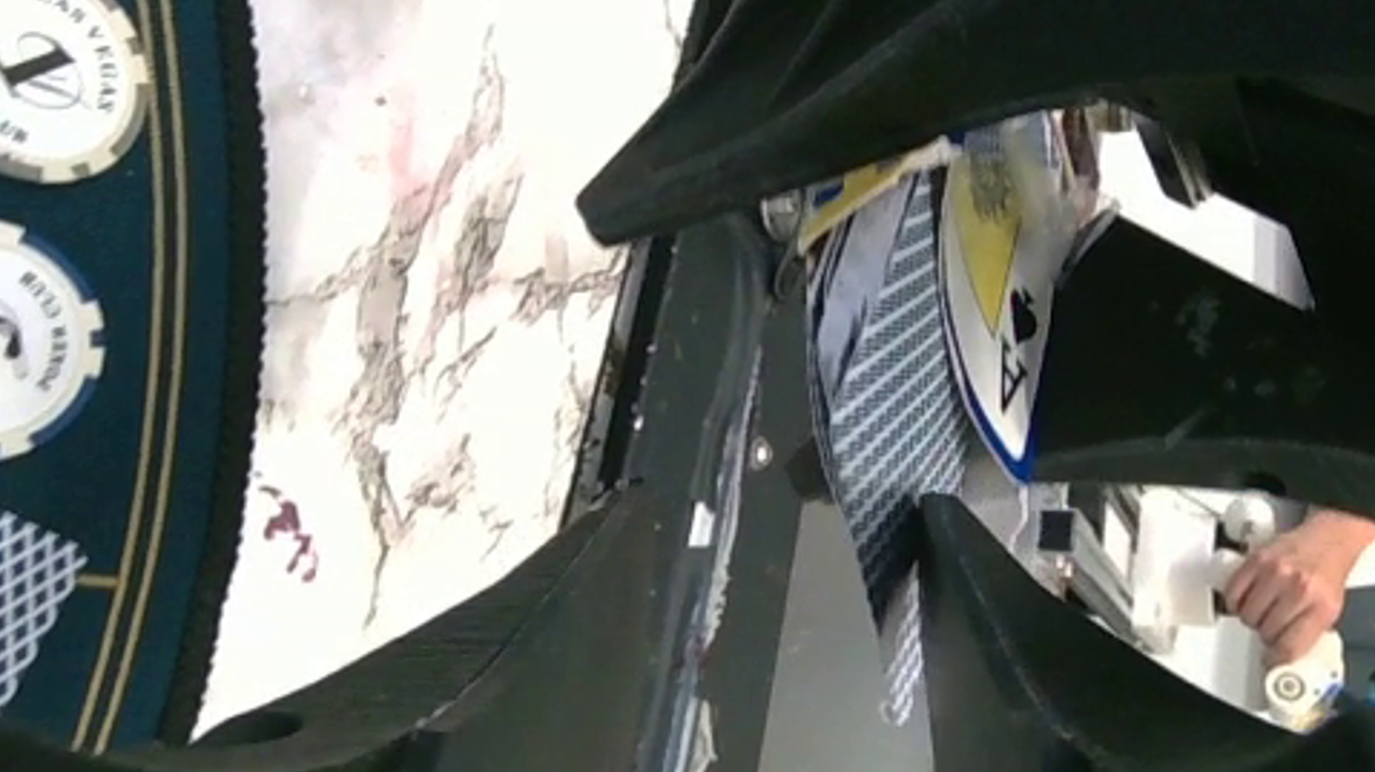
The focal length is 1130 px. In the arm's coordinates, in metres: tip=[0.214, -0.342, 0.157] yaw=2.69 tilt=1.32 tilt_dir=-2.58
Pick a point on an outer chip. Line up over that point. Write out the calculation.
Outer chip: at (27, 67)
Going straight down, the gripper lands at: (779, 517)
Error right in the picture ≈ -0.025 m
Error up in the picture ≈ 0.075 m
Picture right, in the arm's axes = (cos(yaw), sin(yaw)) = (cos(2.69), sin(2.69)) = (-0.900, 0.436)
Picture up, in the arm's axes = (-sin(yaw), cos(yaw)) = (-0.436, -0.900)
Move = error right × picture right + error up × picture up = -0.025 × (-0.900, 0.436) + 0.075 × (-0.436, -0.900) = (-0.010, -0.078) m
New position = tip + move = (0.214, -0.342) + (-0.010, -0.078) = (0.204, -0.420) m
Distance to move = √((-0.010)² + (-0.078)²) = 0.079 m
Lined up before moving (within 0.02 m)? 0.079 ≥ 0.02, so no
